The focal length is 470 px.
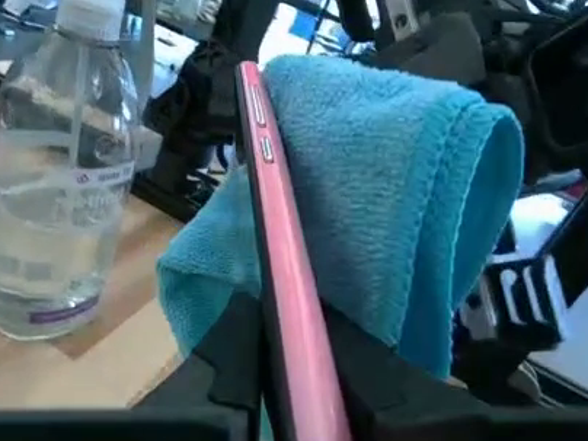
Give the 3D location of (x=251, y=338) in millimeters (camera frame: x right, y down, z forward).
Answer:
(-8, 20, 80)

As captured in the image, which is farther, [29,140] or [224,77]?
[224,77]

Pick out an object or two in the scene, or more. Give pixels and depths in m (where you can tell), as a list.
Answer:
- microfiber cloth (382, 205)
- thin pink-edged phone (280, 278): 0.083 m

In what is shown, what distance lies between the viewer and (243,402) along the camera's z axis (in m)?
0.060

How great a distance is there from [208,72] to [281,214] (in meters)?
0.396

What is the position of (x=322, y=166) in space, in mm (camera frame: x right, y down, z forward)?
(6, -12, 112)

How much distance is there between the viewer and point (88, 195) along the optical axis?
0.844 feet

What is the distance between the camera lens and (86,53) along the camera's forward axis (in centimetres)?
23.2

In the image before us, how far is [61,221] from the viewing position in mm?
259

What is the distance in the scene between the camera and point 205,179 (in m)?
0.523

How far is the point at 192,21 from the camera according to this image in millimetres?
2084

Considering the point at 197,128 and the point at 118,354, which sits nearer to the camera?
the point at 118,354

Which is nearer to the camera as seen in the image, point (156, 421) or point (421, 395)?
point (156, 421)

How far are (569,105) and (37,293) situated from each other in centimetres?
29.2

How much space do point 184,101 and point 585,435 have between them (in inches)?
18.61

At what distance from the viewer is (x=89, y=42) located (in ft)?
0.757

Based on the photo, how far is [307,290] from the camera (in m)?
0.082

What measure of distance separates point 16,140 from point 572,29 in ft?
0.843
